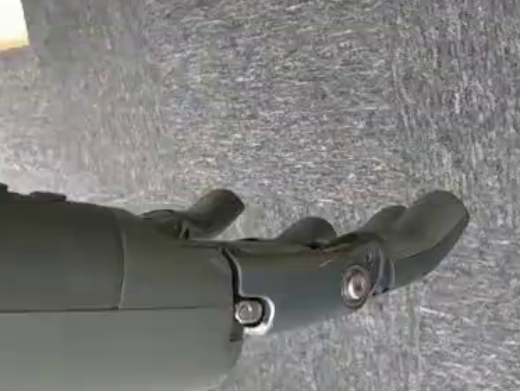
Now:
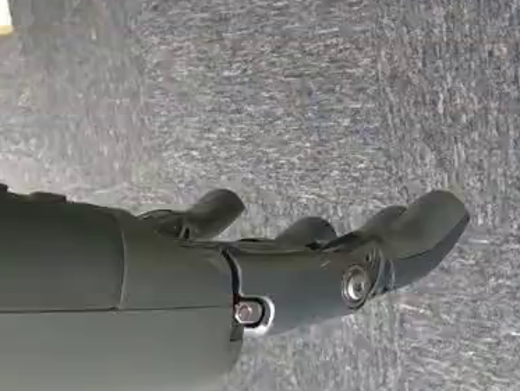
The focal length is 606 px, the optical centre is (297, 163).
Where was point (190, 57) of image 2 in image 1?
[204, 64]
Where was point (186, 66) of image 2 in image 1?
[199, 73]
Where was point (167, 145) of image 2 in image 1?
[183, 153]
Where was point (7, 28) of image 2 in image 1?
[23, 41]
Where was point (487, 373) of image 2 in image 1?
[510, 377]
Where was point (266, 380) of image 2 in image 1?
[286, 387]
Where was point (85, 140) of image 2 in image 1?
[102, 150]
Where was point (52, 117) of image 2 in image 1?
[69, 128]
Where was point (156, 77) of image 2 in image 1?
[171, 85]
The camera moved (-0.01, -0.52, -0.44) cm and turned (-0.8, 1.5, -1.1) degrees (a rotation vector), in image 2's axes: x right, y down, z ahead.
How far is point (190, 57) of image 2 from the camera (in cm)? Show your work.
Match in image 1: (204, 64)
Lens distortion: small
Corrected for the turn = (204, 64) rotated by (0.8, -1.5, 1.1) degrees = (189, 53)
Disparity in y = 53 - 57 = -4 px, too small to triangulate
Estimated depth ≈ 97.7 cm
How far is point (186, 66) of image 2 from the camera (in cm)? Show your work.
Match in image 1: (199, 73)
Lens distortion: small
Corrected for the turn = (199, 73) rotated by (0.8, -1.5, 1.1) degrees = (184, 62)
Disparity in y = 62 - 66 = -4 px, too small to triangulate
Estimated depth ≈ 99.1 cm
